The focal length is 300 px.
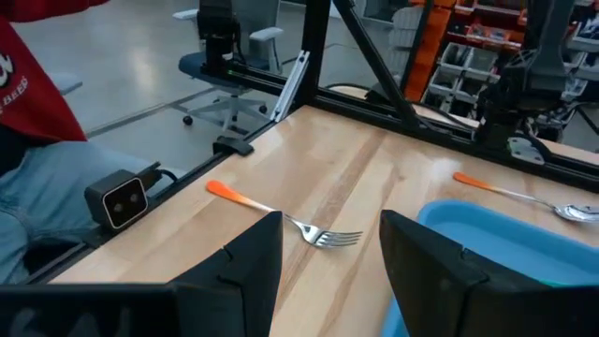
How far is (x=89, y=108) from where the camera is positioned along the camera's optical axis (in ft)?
7.276

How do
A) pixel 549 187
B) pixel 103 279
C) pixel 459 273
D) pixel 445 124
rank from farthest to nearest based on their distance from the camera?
pixel 445 124, pixel 549 187, pixel 103 279, pixel 459 273

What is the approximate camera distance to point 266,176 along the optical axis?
16.79 inches

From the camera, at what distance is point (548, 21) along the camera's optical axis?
427 mm

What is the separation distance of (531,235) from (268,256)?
40.3cm

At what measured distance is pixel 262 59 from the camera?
2020 millimetres

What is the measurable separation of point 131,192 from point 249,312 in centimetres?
29.8

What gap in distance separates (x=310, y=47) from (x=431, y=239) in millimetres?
565

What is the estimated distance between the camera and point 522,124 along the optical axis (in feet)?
1.695

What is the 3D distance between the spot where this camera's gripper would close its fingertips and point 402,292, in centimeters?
3.3

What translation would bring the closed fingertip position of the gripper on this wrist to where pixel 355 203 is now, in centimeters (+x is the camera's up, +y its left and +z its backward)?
(-2.4, -6.1, -29.1)

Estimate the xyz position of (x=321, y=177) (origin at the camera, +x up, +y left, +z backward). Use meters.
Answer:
(-0.009, -0.029, -0.441)

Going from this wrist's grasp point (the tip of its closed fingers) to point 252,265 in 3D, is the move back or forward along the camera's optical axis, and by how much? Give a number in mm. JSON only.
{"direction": "back", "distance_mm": 43}

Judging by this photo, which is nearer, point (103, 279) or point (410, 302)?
point (410, 302)

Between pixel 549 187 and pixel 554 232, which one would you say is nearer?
pixel 554 232

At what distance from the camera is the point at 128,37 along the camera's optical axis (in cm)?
364.2

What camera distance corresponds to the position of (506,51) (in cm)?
188.5

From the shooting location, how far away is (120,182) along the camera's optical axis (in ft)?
0.992

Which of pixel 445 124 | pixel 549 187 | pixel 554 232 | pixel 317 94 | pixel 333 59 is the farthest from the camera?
pixel 333 59

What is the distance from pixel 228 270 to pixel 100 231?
31.7cm

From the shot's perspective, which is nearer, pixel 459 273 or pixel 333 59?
pixel 459 273

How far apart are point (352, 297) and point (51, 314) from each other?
0.921ft

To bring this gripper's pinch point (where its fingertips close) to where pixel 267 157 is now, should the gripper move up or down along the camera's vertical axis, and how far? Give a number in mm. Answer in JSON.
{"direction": "up", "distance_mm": 39}

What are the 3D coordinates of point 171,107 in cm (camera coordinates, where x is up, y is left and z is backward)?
(51.0, 103.6, -241.4)

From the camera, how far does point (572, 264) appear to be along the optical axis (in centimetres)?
34.4

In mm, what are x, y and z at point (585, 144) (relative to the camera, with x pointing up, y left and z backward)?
(201, -2161, -2281)

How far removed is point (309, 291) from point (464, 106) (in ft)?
7.493
